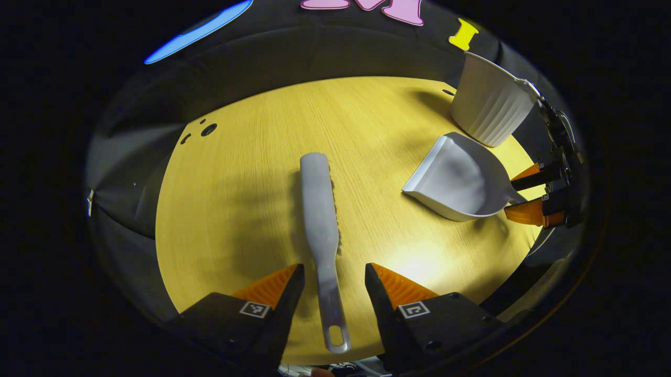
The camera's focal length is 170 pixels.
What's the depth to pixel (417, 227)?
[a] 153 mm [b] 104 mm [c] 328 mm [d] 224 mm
[d] 224 mm
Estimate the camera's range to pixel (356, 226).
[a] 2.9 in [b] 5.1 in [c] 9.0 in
[c] 9.0 in
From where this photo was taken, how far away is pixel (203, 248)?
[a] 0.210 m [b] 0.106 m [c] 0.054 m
[a] 0.210 m
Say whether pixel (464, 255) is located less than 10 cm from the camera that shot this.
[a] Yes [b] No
[b] No
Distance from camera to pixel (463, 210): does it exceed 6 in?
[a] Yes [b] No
[a] Yes
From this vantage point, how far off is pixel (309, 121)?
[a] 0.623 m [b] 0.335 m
[b] 0.335 m
